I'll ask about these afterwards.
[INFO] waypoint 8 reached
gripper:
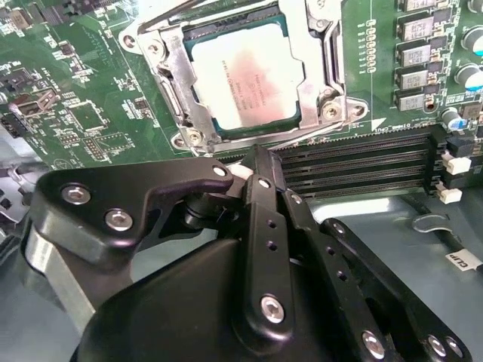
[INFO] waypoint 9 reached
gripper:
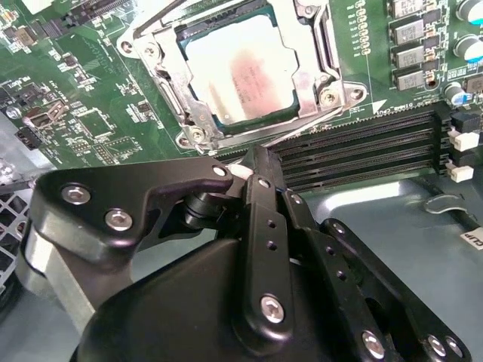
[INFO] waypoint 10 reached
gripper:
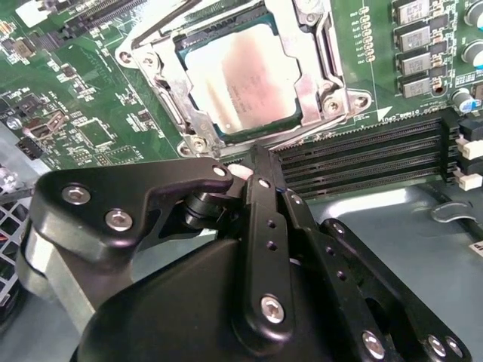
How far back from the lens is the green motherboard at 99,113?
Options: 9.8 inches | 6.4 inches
6.4 inches
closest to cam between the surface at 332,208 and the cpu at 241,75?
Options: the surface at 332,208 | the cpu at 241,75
the cpu at 241,75
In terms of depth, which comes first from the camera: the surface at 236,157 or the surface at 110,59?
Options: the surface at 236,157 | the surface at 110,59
the surface at 110,59
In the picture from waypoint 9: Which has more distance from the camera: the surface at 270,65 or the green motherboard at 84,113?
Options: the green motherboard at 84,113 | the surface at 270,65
the green motherboard at 84,113
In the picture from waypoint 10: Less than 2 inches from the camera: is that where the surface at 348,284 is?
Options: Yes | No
No
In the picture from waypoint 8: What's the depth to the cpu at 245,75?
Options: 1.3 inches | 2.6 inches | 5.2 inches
5.2 inches
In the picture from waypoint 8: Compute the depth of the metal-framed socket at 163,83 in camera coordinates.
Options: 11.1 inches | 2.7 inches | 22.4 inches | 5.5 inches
5.5 inches
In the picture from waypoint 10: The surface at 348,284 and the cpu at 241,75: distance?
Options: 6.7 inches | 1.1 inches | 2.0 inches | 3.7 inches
3.7 inches
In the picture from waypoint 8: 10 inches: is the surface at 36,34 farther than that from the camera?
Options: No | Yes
No
